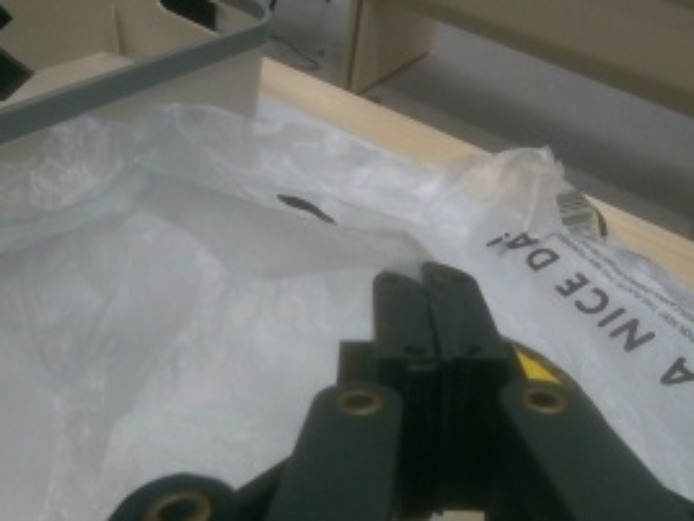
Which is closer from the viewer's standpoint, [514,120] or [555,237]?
[555,237]

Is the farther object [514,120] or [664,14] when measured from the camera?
[514,120]

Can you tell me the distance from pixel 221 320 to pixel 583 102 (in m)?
2.31

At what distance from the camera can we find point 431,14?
169.7 centimetres

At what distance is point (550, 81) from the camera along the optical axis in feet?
7.69

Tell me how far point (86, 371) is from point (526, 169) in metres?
0.26

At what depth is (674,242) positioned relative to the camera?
446mm

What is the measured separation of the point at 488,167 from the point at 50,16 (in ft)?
1.18

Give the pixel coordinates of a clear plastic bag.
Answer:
[143,283]

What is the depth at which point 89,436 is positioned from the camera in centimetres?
24.7

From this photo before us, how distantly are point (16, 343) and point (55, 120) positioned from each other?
11.0cm

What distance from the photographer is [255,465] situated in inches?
9.61

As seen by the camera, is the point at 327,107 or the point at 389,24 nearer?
the point at 327,107

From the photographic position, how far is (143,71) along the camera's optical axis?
0.31 metres

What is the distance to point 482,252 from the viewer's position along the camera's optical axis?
32.2cm

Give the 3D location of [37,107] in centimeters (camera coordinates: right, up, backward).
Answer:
(-14.6, 7.2, -27.3)

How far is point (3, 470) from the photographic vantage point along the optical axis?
232 mm

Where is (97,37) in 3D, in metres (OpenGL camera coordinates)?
(-0.211, 0.188, -0.486)
